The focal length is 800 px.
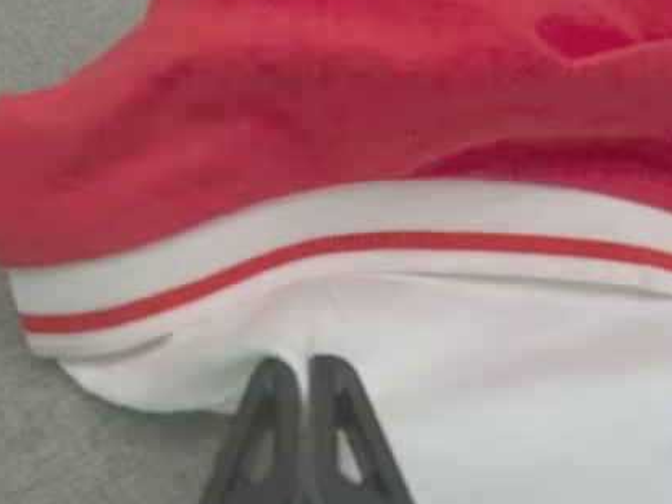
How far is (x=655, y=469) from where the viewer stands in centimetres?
13.5

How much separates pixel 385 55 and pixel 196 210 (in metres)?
0.039

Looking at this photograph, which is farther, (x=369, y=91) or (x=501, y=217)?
(x=501, y=217)

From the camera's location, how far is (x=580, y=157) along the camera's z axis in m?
0.157

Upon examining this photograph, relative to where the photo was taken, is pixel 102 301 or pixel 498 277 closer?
pixel 102 301

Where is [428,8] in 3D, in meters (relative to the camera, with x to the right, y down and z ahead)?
(0.016, -0.040, 0.135)

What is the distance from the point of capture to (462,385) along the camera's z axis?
0.137 metres

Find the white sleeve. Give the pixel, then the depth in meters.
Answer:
[588, 477], 0.132 meters

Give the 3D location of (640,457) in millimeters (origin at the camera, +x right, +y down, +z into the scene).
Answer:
(53, 36, 135)

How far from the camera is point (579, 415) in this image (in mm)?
137

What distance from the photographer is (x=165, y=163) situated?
0.128m

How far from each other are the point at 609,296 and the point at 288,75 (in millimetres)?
77

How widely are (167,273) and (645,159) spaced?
9.8cm

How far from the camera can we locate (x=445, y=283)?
0.148 metres

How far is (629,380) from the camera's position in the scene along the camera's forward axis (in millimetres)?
143

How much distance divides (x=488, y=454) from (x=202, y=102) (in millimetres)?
74

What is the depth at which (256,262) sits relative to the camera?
13.7 cm
